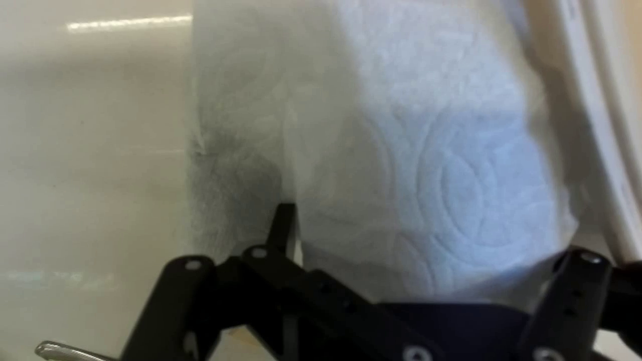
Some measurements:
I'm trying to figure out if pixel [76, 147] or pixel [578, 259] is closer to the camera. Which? Pixel [578, 259].
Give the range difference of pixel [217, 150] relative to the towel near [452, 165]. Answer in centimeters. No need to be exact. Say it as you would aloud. Two centimetres.
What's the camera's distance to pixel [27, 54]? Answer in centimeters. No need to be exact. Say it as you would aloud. Fourteen centimetres.
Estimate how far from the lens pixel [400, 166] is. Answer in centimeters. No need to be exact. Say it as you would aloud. Thirteen centimetres.
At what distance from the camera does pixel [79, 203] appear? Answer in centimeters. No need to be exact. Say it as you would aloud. Seventeen centimetres.
